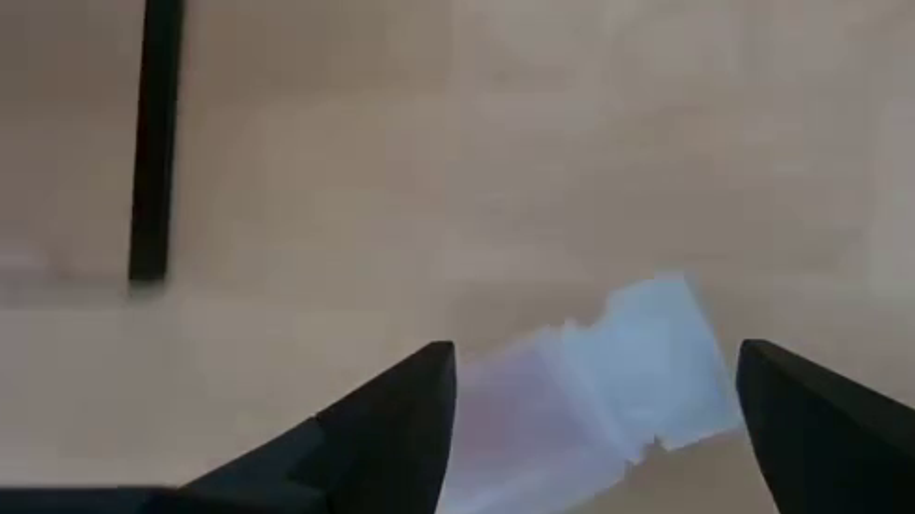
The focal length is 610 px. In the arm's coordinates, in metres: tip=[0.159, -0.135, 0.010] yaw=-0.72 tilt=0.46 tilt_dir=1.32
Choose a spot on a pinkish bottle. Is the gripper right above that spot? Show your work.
Pinkish bottle: at (580, 410)
Going straight down, the gripper lands at: (609, 351)
Error right in the picture ≈ -0.007 m
Error up in the picture ≈ -0.014 m
Picture right, in the arm's axes = (cos(yaw), sin(yaw)) = (cos(-0.72), sin(-0.72)) = (0.752, -0.659)
Picture up, in the arm's axes = (-sin(yaw), cos(yaw)) = (0.659, 0.752)
Move = error right · picture right + error up · picture up = -0.007 · (0.752, -0.659) + (-0.014) · (0.659, 0.752) = (-0.014, -0.006) m
Goal = tip + move = (0.159, -0.135) + (-0.014, -0.006) = (0.145, -0.141) m
Length of the move = √((-0.014)² + (-0.006)²) = 0.015 m
Lined up (within 0.02 m)? 0.015 < 0.02, so yes
